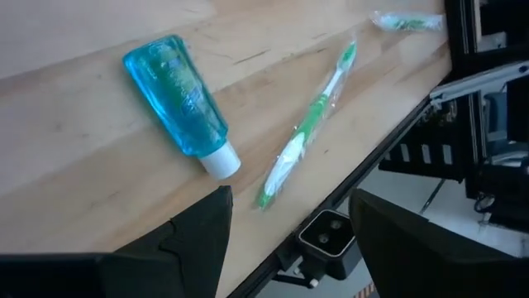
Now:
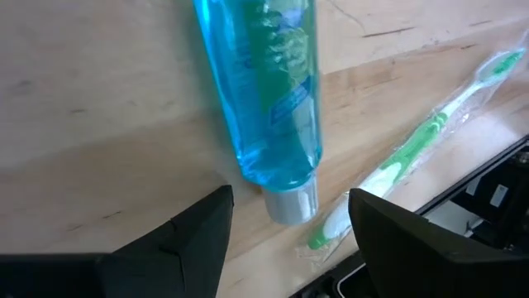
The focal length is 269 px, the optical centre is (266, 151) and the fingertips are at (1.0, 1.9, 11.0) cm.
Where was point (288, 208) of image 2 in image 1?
[219, 165]
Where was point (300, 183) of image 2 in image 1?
[218, 146]
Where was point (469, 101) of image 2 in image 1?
[338, 82]
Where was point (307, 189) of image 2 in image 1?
[227, 149]
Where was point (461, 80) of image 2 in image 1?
[326, 71]
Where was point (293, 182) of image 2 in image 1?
[212, 146]
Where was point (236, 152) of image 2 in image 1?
[178, 143]
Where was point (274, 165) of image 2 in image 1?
[197, 138]
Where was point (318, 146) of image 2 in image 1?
[222, 123]
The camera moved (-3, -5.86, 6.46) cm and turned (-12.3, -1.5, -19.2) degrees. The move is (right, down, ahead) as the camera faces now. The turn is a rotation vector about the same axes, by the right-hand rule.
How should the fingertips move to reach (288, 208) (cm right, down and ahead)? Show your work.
In image 1: (219, 165)
Lens distortion: small
With the camera's turn undone = (219, 165) rotated by (12.3, 1.5, 19.2) degrees = (233, 93)
Shift in y = 93 - 208 = -115 px
Pixels from centre = 93 - 151 = -58 px
Depth = (focal length * move down - pixels from centre * move ahead) / shift = (269 * (-5.86) - (-58) * 6.46) / (-115) = (-1576.34 - (-374.68)) / (-115) = -1201.66 / (-115) = 10.4 cm
Right of the camera = (x - centre x) * depth / focal length = (288 - 266) * 10.4 / 269 = 0.9 cm
Down from the camera = (y - centre y) * depth / focal length = (208 - 151) * 10.4 / 269 = 2.2 cm
From the fingertips = (right, down, depth) - fingertips = (0.9, 2.2, 10.4) - (1.0, 1.9, 11.0) = (-0.1, 0.3, -0.6) cm
Would closing now pinch that exact spot? yes
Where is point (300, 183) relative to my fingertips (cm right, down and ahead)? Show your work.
In image 1: (218, 146)
Lens distortion: small
With the camera's turn undone = (218, 146) rotated by (12.3, 1.5, 19.2) degrees = (238, 73)
Shift in y = 73 - 183 = -110 px
Pixels from centre = 73 - 151 = -78 px
Depth = (focal length * move down - pixels from centre * move ahead) / shift = (269 * (-5.86) - (-78) * 6.46) / (-110) = (-1576.34 - (-503.88)) / (-110) = -1072.46 / (-110) = 9.7 cm
Right of the camera = (x - centre x) * depth / focal length = (300 - 266) * 9.7 / 269 = 1.2 cm
Down from the camera = (y - centre y) * depth / focal length = (183 - 151) * 9.7 / 269 = 1.2 cm
From the fingertips = (right, down, depth) - fingertips = (1.2, 1.2, 9.7) - (1.0, 1.9, 11.0) = (0.2, -0.7, -1.3) cm
Would closing now pinch that exact spot? maybe
